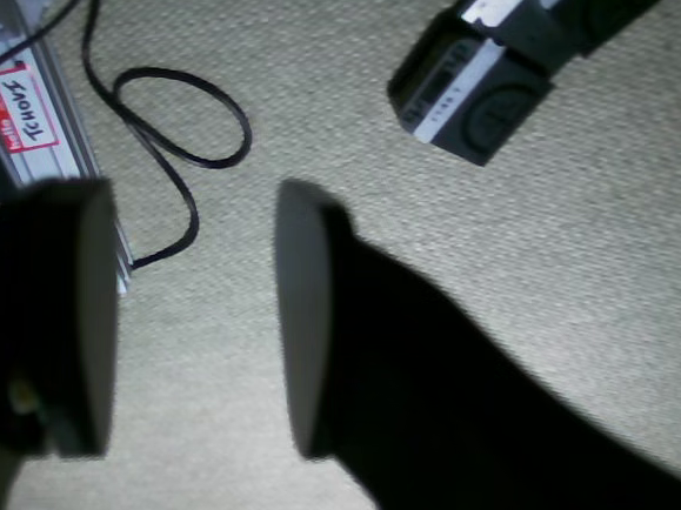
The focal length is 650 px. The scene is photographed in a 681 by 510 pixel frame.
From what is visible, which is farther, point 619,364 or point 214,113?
point 619,364

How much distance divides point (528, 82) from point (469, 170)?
11.6 cm

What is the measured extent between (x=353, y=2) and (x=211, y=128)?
7.08 inches

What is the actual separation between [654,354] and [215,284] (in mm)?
545

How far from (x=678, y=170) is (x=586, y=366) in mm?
271

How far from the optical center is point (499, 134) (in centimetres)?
66.5

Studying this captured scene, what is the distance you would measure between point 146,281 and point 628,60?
21.44 inches

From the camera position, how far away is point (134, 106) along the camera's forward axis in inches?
24.93

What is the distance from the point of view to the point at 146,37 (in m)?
0.598

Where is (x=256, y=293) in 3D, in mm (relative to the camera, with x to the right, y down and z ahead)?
(-104, 47, 790)

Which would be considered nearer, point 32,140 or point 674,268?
point 32,140

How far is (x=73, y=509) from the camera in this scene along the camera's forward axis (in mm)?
1028

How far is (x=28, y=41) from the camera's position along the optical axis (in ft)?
1.649

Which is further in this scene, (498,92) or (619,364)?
(619,364)

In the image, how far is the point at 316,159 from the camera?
0.697m

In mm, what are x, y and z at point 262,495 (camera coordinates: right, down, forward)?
(-126, 389, 1029)

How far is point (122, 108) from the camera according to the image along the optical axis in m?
0.629

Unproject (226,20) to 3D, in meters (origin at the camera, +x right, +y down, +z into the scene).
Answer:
(-0.108, -0.220, 0.604)

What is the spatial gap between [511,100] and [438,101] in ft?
0.219

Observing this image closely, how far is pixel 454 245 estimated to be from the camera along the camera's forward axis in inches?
30.33

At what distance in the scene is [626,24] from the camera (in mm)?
615
